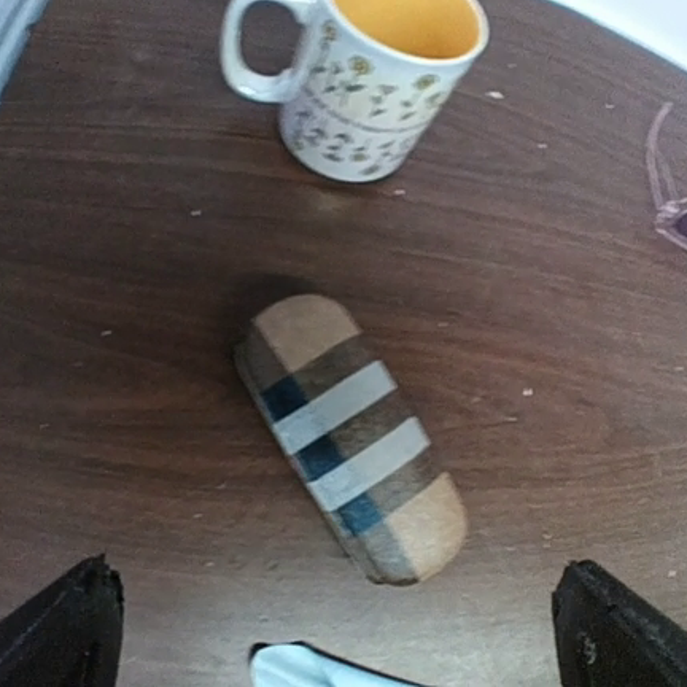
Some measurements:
TCP lateral offset to the white flower-printed mug at (395,31):
3.2 cm right
fingertip approach distance the white flower-printed mug at (395,31):
26.3 cm
range to the tan striped oblong case at (342,423):
25.0 cm
the white flower-printed mug at (395,31) vertical offset from gripper line, gripper frame:
12.6 cm up
